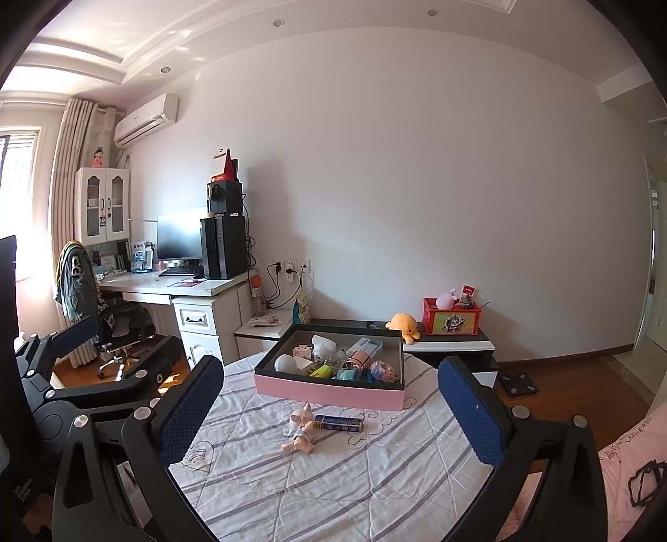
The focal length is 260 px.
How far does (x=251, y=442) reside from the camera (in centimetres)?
33.6

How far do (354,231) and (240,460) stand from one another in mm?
1418

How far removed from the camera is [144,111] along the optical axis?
1.447m

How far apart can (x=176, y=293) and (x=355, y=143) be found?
4.570ft

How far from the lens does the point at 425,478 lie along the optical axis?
0.834ft

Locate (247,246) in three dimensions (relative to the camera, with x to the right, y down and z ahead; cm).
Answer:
(-55.5, -27.0, 169.1)

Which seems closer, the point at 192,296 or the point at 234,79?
the point at 192,296

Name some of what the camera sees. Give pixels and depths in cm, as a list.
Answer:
- small figurine (300, 434): 32.5 cm
- wall (284, 209): 160.3 cm
- dark blue rectangular case (339, 423): 37.2 cm
- pink-sided open box (329, 390): 42.9 cm

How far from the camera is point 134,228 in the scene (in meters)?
1.910

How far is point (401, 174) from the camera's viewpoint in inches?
56.08

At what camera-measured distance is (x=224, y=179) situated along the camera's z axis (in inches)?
53.07

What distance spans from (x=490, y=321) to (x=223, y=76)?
2.771 meters

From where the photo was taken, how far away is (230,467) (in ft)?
0.908

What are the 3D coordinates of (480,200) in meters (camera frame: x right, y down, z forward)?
(0.961, -0.539, 1.356)

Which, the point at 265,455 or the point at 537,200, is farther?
the point at 537,200

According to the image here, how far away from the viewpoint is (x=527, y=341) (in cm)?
146.1

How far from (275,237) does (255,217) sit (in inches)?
7.94
